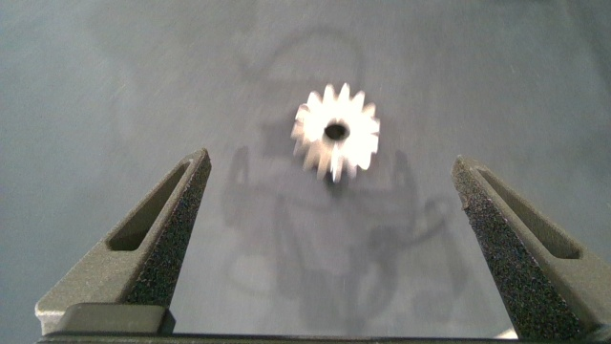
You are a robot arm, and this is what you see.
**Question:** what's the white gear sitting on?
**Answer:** The white gear is on a plain grey surface.

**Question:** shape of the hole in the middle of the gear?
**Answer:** The hole in the gear is round.

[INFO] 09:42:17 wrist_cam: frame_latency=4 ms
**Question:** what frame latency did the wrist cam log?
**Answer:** The logged frame latency was 4 ms.

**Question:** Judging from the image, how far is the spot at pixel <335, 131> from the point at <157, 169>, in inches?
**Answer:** around 4.8 inches

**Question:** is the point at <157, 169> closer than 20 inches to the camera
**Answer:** yes

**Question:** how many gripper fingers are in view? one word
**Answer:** Two

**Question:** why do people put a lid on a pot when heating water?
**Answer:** A lid traps heat and steam, so the water boils faster.

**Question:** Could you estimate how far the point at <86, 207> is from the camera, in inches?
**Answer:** around 8.3 inches

